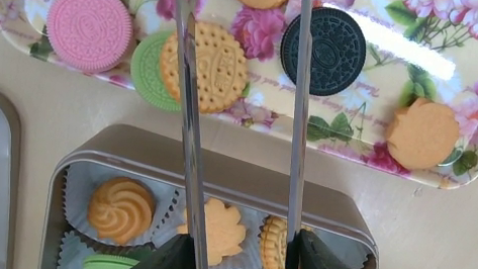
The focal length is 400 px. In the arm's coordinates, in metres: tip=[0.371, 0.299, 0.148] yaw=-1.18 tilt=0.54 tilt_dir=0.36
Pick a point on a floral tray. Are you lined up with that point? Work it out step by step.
Floral tray: at (464, 24)
Going straight down, the gripper lands at: (246, 175)
Gap right in the image: about 0.124 m
Gap up in the image: about 0.080 m
Image right, in the arm's axes = (cos(yaw), sin(yaw)) = (cos(-1.18), sin(-1.18)) = (0.381, -0.925)
Image up, in the arm's axes = (-sin(yaw), cos(yaw)) = (0.925, 0.381)
Move = gap right * image right + gap up * image up = 0.124 * (0.381, -0.925) + 0.080 * (0.925, 0.381) = (0.121, -0.084) m
New position = tip + move = (0.371, 0.299) + (0.121, -0.084) = (0.492, 0.215) m
Distance to move = sqrt(0.121^2 + (-0.084)^2) = 0.147 m
Lined up (within 0.02 m)? 0.147 >= 0.02, so no
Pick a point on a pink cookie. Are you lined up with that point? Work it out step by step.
Pink cookie: at (89, 20)
Going straight down, the gripper lands at: (246, 175)
Gap right in the image: about -0.081 m
Gap up in the image: about 0.083 m
Image right, in the arm's axes = (cos(yaw), sin(yaw)) = (cos(-1.18), sin(-1.18)) = (0.381, -0.925)
Image up, in the arm's axes = (-sin(yaw), cos(yaw)) = (0.925, 0.381)
Move = gap right * image right + gap up * image up = -0.081 * (0.381, -0.925) + 0.083 * (0.925, 0.381) = (0.046, 0.107) m
New position = tip + move = (0.371, 0.299) + (0.046, 0.107) = (0.417, 0.406) m
Distance to move = sqrt(0.046^2 + 0.107^2) = 0.116 m
Lined up (within 0.02 m)? 0.116 >= 0.02, so no
